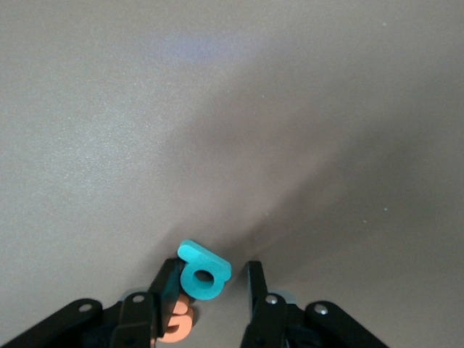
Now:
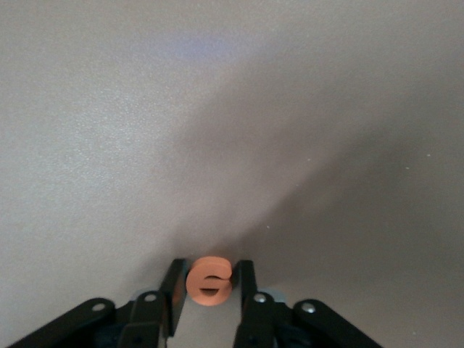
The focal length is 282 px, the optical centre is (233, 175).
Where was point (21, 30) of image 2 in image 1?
out of view
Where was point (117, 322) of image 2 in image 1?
on the gripper
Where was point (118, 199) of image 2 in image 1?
[82, 251]
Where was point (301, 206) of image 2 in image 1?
[260, 258]
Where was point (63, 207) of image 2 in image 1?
[28, 259]
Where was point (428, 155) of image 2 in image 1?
[385, 209]
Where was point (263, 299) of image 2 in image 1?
on the gripper
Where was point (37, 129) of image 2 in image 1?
[1, 185]
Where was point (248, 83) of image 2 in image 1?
[205, 142]
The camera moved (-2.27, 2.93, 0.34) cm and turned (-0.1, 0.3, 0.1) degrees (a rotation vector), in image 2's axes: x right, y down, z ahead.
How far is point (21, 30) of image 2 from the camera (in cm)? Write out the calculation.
Same point in image 1: out of view, so can't triangulate
Depth ≈ 13.6 cm
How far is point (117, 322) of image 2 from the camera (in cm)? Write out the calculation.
Same point in image 1: it moves with the camera, so can't triangulate
Depth ≈ 10.8 cm
